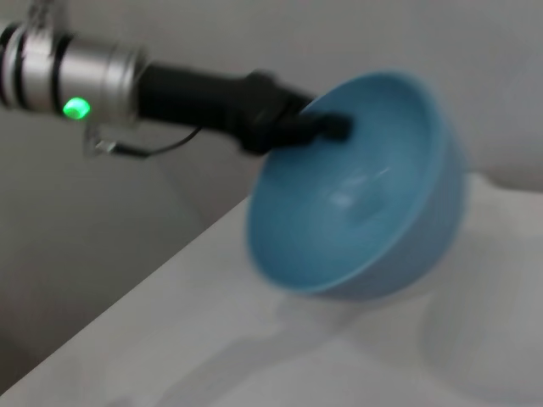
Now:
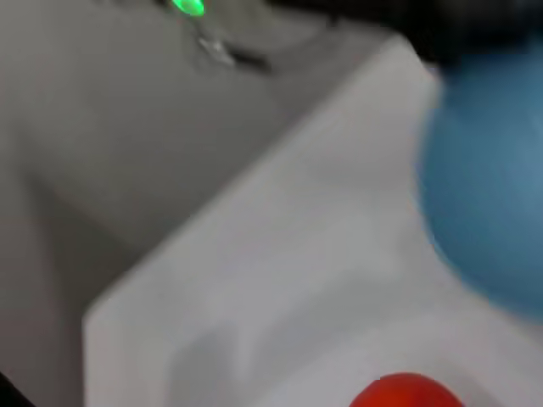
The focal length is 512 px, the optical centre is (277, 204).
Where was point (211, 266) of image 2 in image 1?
[123, 365]
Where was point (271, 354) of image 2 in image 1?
out of view
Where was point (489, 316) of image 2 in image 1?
[339, 377]
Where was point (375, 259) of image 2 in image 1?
[261, 344]
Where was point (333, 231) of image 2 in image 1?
[230, 324]
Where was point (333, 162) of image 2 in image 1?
[233, 269]
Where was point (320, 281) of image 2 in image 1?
[217, 366]
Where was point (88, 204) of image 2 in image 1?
[0, 325]
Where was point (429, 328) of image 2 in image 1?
[297, 392]
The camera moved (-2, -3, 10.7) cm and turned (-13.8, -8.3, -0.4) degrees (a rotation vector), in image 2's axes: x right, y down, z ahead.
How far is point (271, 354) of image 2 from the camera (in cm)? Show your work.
Match in image 1: out of view, so can't triangulate
Depth by eye ≈ 40.4 cm
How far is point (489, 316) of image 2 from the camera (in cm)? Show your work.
Match in image 1: (339, 377)
Lens distortion: small
Corrected for the turn = (339, 377) rotated by (13.8, 8.3, 0.4) degrees = (411, 251)
Disparity in x = 411 - 489 = -78 px
Pixels from centre = 411 - 277 = 134 px
Depth = (focal length × move right - pixels from centre × move ahead) / disparity = (512 × (-2) - 134 × 10.7) / (-78) = (-1024 - 1433.8) / (-78) = -2457.8 / (-78) = 31.5 cm
